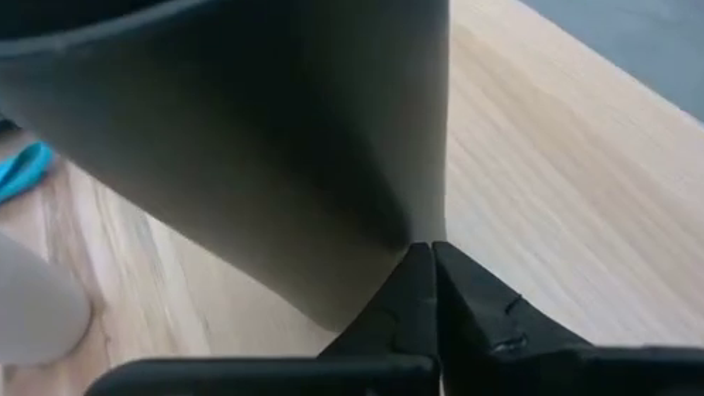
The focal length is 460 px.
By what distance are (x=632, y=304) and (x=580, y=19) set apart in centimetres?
173.5

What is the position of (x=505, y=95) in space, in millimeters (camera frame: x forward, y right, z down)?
(193, 67, -44)

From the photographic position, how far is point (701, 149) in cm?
15.8

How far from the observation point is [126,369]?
1.48 inches

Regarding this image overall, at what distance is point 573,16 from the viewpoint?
62.14 inches

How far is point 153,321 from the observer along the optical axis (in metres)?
0.35

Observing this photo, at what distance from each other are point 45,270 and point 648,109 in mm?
373

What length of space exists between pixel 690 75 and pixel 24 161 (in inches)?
65.11

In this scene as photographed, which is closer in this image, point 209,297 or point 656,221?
point 656,221

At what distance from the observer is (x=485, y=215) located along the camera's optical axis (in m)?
0.17

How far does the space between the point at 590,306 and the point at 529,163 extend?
0.189 feet

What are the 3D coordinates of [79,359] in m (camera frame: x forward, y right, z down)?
(0.350, -0.197, 0.118)

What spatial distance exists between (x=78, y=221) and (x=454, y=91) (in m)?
0.37

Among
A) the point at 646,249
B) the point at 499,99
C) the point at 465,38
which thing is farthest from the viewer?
the point at 465,38

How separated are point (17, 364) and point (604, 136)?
1.295 ft

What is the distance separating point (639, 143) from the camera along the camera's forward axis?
0.544 ft

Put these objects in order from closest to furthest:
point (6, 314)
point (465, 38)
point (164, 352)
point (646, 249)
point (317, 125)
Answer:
point (317, 125), point (646, 249), point (465, 38), point (6, 314), point (164, 352)

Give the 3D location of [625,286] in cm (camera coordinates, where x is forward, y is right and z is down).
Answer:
(14.1, 8.7, 2.8)

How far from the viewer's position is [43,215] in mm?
438

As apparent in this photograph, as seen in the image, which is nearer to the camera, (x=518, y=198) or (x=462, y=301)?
(x=462, y=301)

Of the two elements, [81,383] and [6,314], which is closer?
[6,314]

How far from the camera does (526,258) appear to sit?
154 millimetres

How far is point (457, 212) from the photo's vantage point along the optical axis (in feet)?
0.56
